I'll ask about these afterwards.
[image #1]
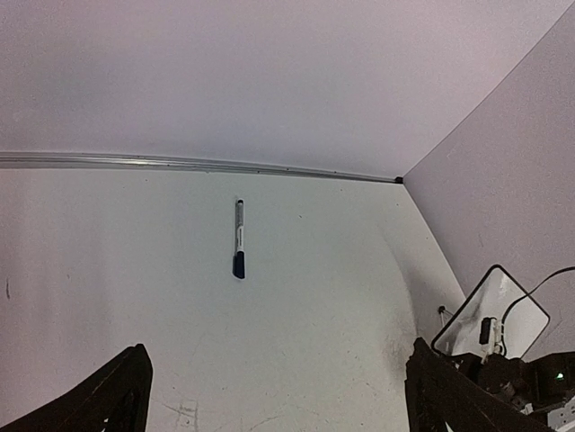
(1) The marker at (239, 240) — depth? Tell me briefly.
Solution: 47.2 cm or so.
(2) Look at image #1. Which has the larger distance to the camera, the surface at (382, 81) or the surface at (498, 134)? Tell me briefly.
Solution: Farther: the surface at (498, 134)
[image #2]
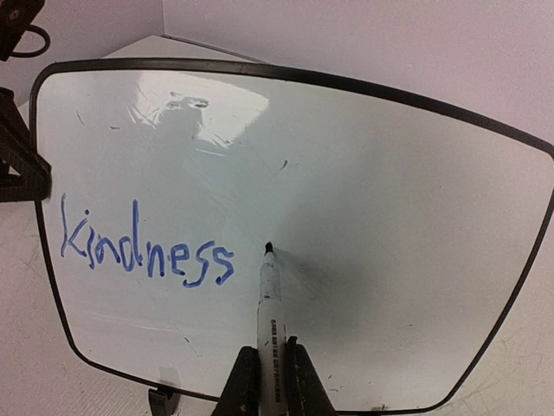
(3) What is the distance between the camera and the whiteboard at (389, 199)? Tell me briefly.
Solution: 12.1 cm, roughly.
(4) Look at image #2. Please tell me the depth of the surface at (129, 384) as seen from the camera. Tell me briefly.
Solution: Around 19.8 cm.
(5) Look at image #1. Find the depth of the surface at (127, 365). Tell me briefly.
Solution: 8.1 cm, roughly.
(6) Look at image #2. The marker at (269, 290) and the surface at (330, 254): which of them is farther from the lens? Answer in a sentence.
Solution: I think the surface at (330, 254).
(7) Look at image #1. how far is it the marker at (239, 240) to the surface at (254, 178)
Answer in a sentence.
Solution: I get 15.0 cm.
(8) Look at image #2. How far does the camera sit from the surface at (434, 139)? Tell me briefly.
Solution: 11.0 cm or so.
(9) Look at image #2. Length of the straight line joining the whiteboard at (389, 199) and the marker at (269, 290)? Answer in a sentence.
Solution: It's about 6.3 cm.
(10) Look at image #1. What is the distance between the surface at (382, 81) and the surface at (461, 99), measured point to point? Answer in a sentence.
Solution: My estimate is 30.2 cm.
